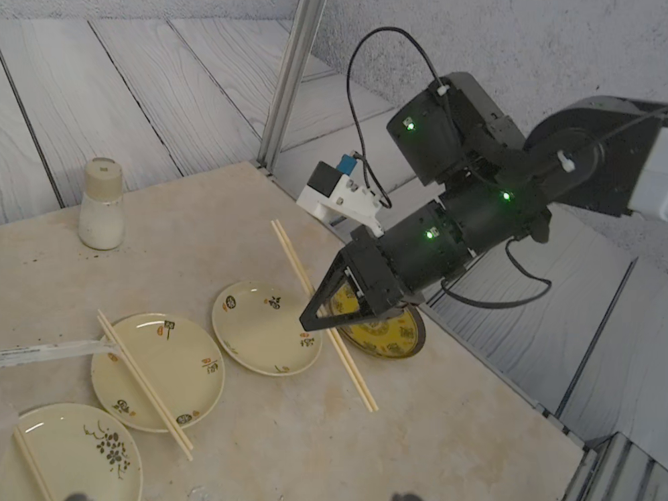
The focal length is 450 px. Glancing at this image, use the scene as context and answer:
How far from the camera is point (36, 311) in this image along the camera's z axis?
468mm

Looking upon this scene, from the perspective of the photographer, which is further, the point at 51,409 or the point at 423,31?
the point at 423,31

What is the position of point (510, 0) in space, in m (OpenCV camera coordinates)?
(0.216, -0.303, 0.654)

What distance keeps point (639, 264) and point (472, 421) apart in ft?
0.95

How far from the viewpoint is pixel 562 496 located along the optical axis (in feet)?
2.02

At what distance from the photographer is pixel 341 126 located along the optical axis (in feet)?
2.72

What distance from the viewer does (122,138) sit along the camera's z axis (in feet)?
2.11

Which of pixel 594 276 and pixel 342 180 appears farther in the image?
pixel 594 276

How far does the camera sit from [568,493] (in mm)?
625

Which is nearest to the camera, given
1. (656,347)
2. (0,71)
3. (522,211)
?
(522,211)

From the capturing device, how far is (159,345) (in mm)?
505

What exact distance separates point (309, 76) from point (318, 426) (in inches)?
23.00

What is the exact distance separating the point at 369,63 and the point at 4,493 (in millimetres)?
753

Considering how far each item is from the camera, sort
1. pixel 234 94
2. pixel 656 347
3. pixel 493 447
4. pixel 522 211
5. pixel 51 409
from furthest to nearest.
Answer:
pixel 234 94, pixel 656 347, pixel 493 447, pixel 51 409, pixel 522 211

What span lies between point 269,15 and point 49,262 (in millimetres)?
519

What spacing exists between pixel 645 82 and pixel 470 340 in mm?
401

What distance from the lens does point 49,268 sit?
51.8 cm

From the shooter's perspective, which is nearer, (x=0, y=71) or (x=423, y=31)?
(x=0, y=71)

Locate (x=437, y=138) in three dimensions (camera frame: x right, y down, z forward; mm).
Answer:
(72, -78, 365)

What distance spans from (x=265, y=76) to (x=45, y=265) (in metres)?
0.50

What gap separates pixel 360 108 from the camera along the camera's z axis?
2.662ft

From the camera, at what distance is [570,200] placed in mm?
336

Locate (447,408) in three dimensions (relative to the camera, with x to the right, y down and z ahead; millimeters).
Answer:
(139, 194, 639)
